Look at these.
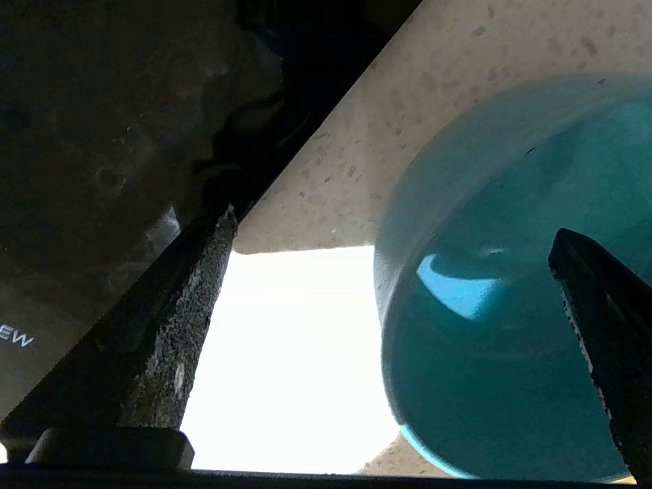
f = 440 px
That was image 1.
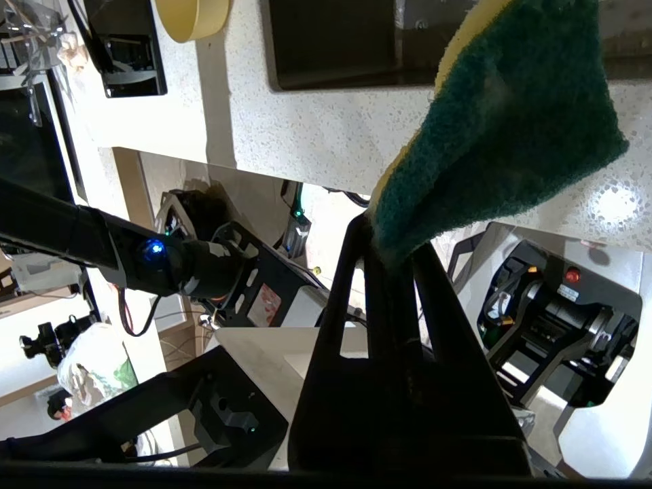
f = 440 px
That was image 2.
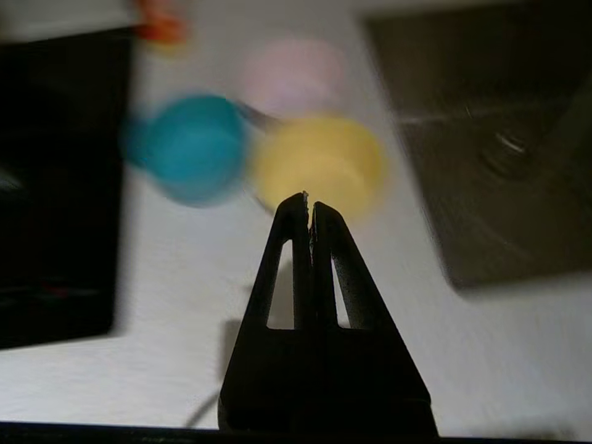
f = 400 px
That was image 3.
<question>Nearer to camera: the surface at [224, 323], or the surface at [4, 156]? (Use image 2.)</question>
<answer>surface at [224, 323]</answer>
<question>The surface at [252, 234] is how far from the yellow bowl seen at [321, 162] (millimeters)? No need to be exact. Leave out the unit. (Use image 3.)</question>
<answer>105</answer>
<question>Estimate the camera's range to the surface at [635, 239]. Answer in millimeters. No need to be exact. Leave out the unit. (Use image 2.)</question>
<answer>262</answer>
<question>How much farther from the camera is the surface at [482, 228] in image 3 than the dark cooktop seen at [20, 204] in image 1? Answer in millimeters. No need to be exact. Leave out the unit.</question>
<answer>254</answer>
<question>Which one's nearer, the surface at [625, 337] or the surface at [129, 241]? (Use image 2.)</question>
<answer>surface at [129, 241]</answer>
